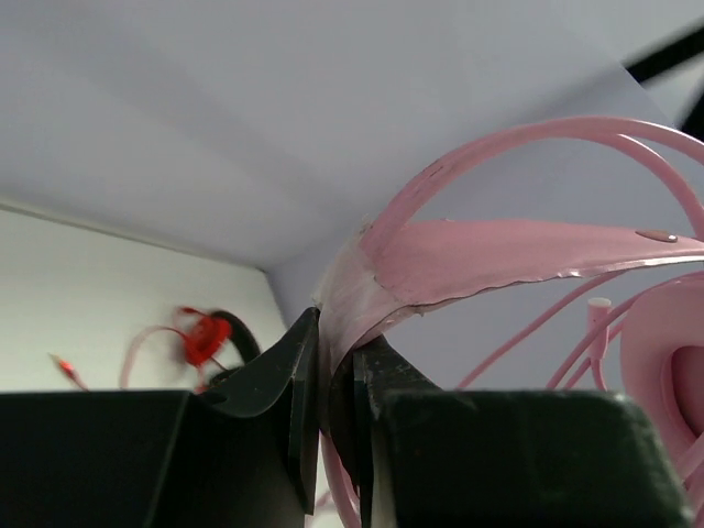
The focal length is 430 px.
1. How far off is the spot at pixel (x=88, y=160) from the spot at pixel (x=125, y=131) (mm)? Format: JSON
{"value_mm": 67}
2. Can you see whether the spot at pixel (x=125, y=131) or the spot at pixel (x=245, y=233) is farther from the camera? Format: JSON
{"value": "spot at pixel (x=245, y=233)"}
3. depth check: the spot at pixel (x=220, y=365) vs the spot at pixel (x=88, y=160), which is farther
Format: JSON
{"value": "spot at pixel (x=220, y=365)"}
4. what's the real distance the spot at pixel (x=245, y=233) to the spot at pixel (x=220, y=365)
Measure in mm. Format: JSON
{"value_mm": 281}
